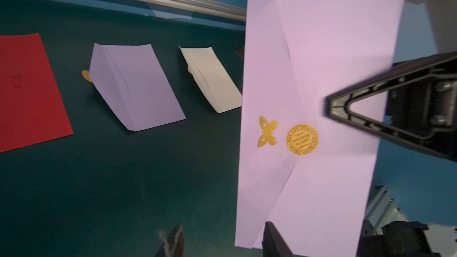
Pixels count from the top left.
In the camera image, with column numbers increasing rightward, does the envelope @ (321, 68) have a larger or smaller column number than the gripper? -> larger
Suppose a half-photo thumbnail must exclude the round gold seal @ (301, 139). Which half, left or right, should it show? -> left
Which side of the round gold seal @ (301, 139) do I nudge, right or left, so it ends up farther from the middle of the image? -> left
